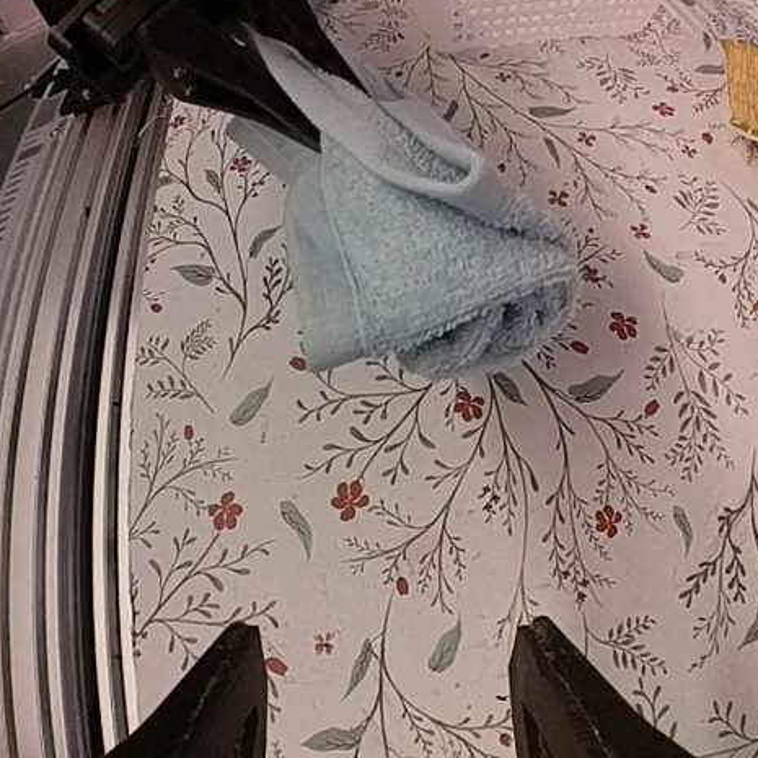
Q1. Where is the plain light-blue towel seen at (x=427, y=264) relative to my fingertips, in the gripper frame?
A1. You'd move 11 mm to the right, 48 mm up and 81 mm forward.

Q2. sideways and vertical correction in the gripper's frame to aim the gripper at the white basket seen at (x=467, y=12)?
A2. Aligning the claw with the white basket seen at (x=467, y=12) in the tool frame takes 65 mm to the right and 173 mm up.

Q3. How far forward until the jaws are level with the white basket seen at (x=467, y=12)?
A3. About 375 mm, forward only.

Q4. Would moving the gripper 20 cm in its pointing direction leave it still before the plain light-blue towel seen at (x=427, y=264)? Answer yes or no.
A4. No

